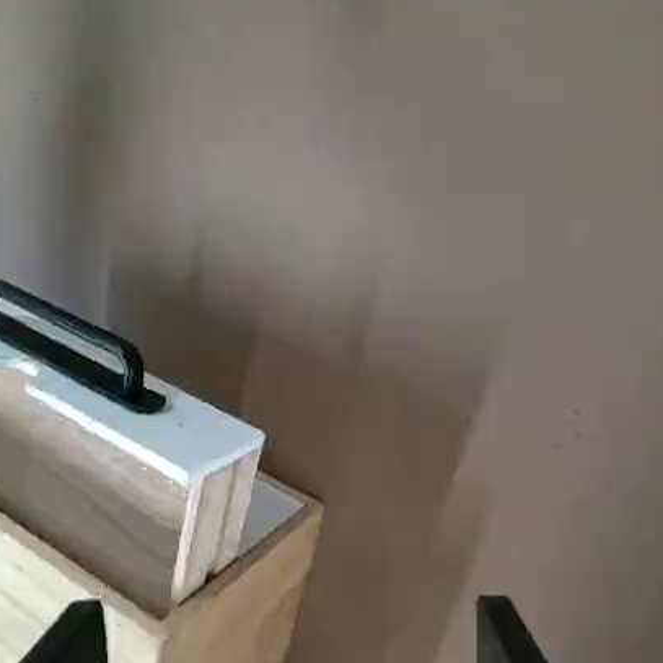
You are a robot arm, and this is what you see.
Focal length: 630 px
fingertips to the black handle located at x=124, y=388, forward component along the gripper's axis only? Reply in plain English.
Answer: Ignoring sideways offset, the black handle located at x=124, y=388 is ahead of the fingertips along the gripper's axis by 10.4 inches.
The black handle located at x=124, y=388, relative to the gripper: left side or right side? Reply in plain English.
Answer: Horizontally, the black handle located at x=124, y=388 is offset from the gripper to the left.
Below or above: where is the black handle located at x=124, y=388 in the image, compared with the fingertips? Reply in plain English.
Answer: In the image, the black handle located at x=124, y=388 is above the fingertips.
